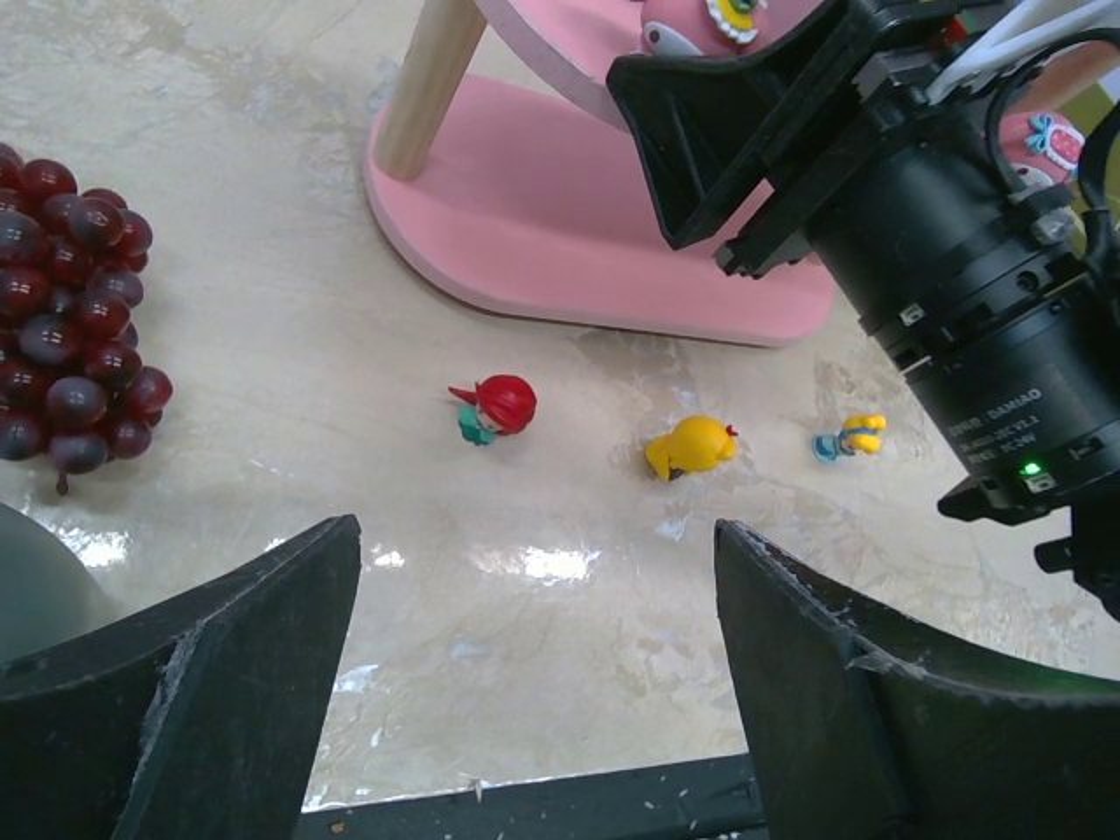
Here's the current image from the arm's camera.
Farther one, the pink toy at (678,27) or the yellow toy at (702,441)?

The yellow toy

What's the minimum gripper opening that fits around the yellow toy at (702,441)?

Approx. 3cm

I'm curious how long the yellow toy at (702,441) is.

Approx. 6cm

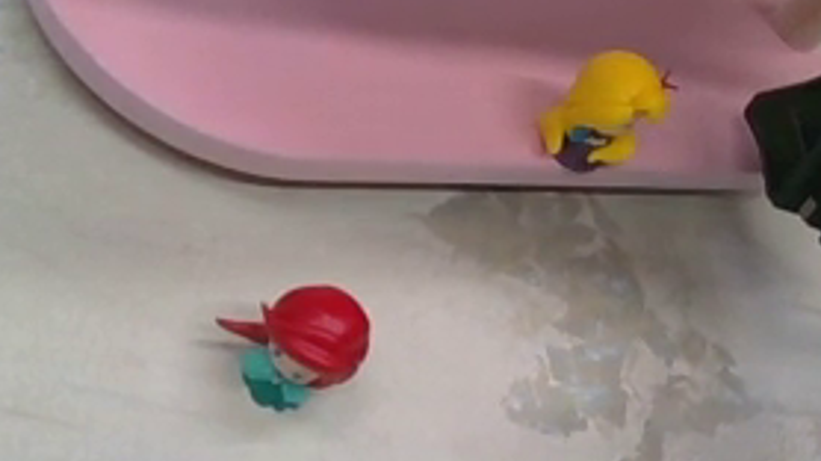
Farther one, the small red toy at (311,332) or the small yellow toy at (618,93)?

The small yellow toy

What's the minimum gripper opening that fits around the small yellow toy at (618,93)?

Approx. 3cm

